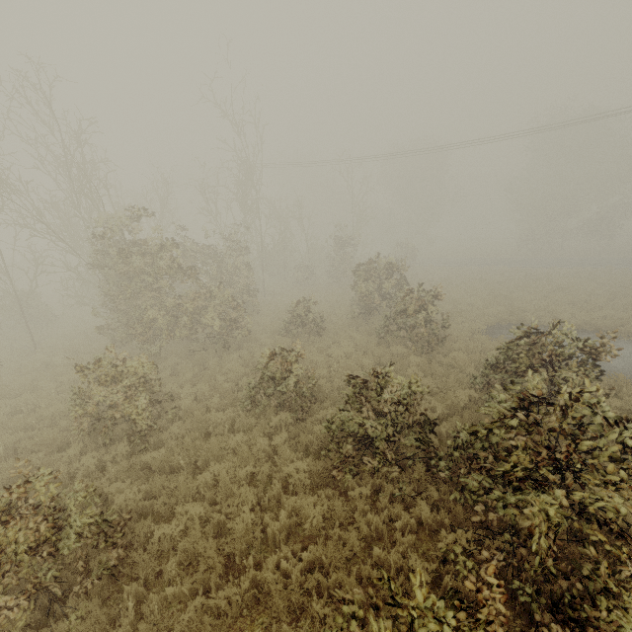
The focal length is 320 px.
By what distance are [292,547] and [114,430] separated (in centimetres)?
594

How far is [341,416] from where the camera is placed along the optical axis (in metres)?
6.74

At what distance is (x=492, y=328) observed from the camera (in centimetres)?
1617

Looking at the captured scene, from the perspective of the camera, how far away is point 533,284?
23344 millimetres

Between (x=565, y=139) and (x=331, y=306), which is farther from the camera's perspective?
(x=565, y=139)

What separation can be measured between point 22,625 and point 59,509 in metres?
1.45

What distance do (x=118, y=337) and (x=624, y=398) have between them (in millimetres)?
18025

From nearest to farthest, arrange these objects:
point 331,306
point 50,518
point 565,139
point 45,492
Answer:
1. point 50,518
2. point 45,492
3. point 331,306
4. point 565,139

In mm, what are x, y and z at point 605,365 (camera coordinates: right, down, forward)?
(10763, 1852, 11734)

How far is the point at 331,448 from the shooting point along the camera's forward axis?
719 centimetres

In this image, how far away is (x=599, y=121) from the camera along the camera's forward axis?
1340 inches

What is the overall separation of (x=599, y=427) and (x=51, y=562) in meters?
8.18

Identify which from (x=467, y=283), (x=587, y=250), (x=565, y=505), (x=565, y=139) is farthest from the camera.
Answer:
(x=587, y=250)

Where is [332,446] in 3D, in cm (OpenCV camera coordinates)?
(38, 303, 732)

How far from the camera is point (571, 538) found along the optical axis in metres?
5.25

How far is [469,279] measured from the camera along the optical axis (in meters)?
26.7

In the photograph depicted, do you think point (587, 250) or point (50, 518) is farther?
point (587, 250)

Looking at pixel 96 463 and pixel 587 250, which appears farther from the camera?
pixel 587 250

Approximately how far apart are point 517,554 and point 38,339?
20182 millimetres

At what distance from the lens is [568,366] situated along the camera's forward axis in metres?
7.44
